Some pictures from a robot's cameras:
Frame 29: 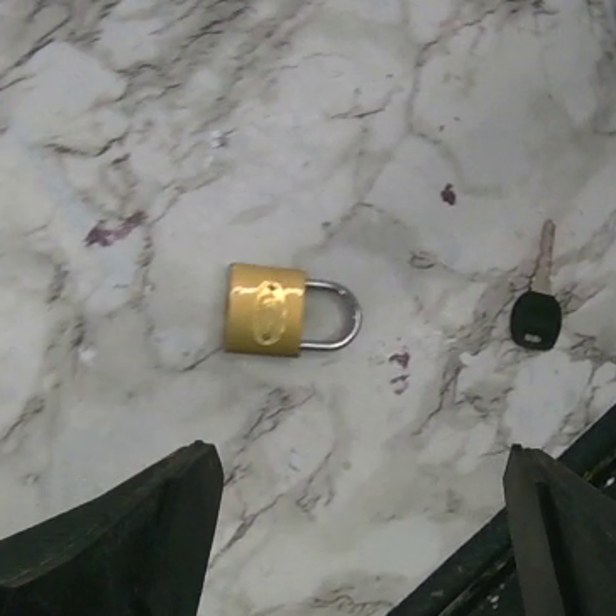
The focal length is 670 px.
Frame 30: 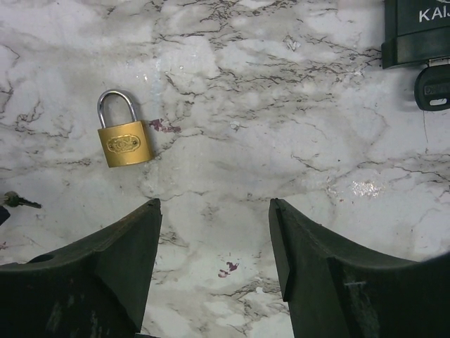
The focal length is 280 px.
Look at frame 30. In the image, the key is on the left.
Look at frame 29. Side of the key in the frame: right.
